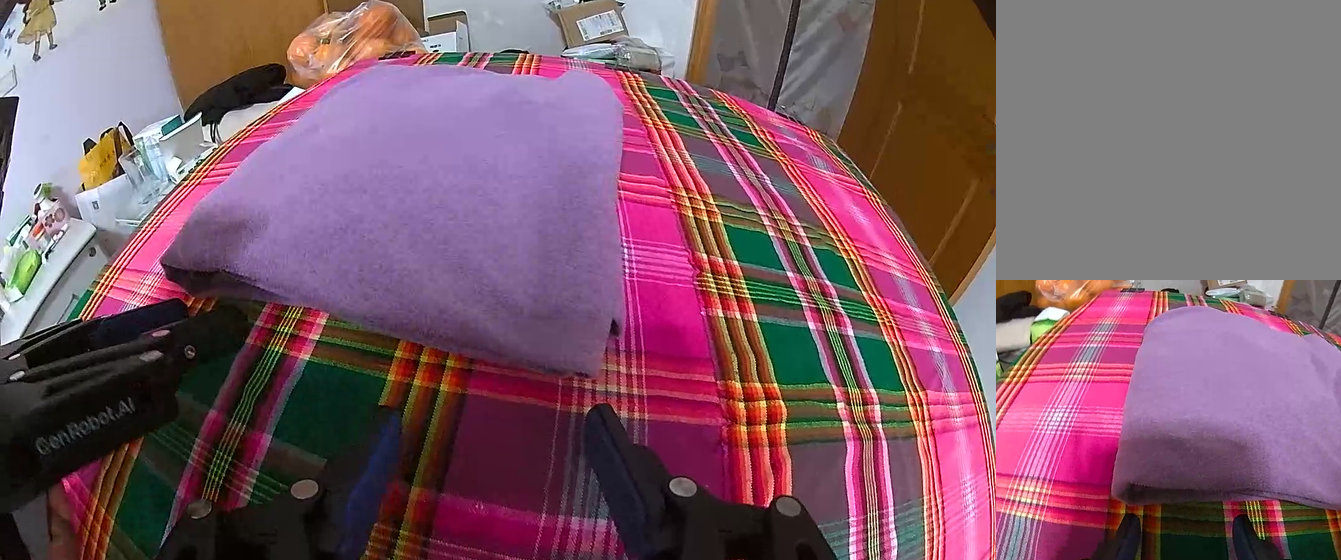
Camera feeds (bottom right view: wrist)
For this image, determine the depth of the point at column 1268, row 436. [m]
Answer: 0.128 m
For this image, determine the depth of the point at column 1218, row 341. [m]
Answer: 0.195 m
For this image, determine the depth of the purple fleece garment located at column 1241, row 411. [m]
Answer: 0.138 m
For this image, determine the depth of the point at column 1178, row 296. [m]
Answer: 0.465 m
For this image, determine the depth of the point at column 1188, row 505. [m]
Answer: 0.137 m
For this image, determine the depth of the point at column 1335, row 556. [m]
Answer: 0.110 m
